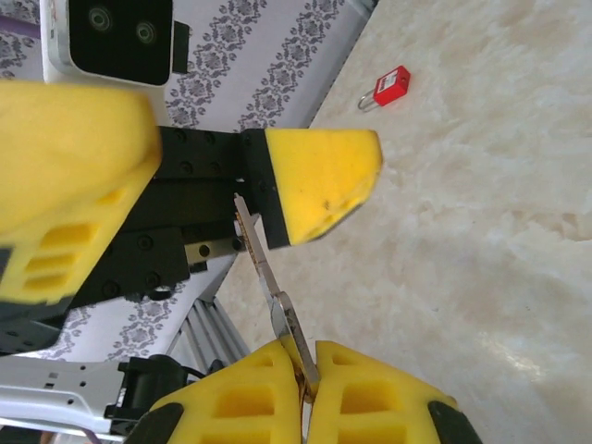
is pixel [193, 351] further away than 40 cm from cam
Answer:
Yes.
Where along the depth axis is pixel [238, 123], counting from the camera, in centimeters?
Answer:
72.2 cm.
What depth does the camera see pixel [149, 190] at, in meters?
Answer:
0.148 m.
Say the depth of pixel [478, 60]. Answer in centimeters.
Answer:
40.7 cm.
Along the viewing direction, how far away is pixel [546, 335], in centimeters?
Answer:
23.8 cm.
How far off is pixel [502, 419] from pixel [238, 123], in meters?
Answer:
0.639 m.
